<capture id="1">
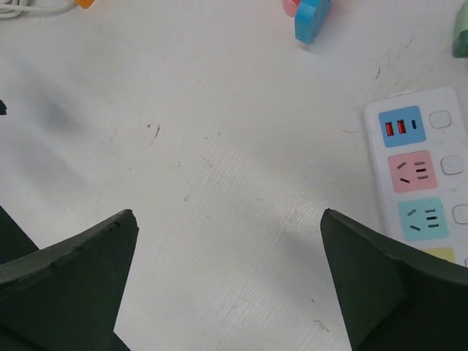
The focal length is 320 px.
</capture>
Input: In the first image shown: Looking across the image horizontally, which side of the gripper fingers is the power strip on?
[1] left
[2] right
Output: 2
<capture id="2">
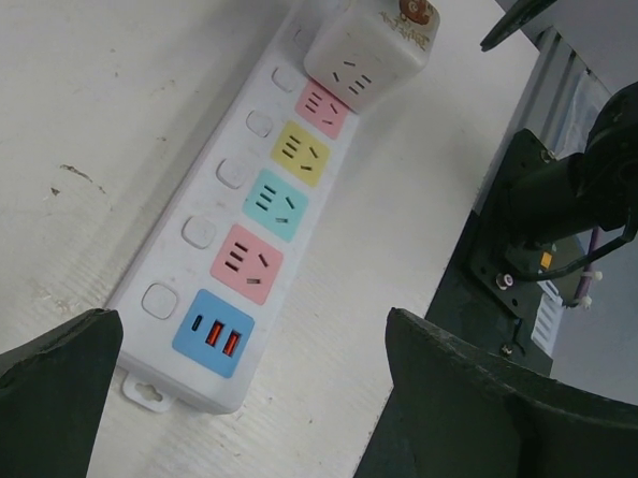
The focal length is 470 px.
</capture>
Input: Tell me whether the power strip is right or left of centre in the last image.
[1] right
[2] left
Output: 2
